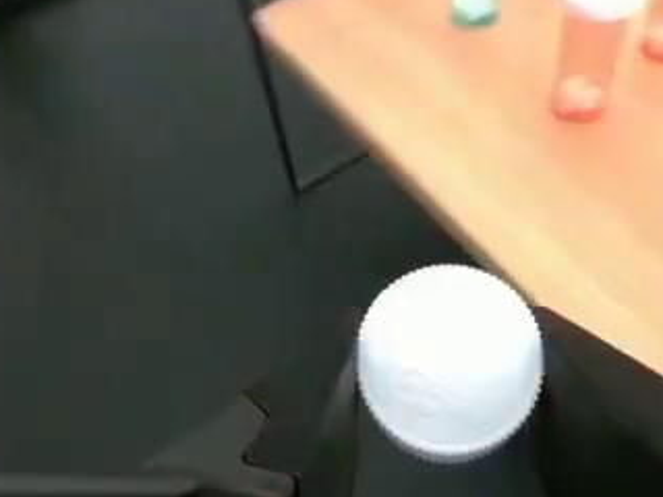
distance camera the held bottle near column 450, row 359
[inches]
3.7
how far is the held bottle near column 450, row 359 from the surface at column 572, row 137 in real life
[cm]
20.7
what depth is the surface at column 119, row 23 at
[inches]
23.9
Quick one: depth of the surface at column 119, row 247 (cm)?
46.3
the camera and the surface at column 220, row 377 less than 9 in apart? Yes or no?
no
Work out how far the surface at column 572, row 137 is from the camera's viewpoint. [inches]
10.7
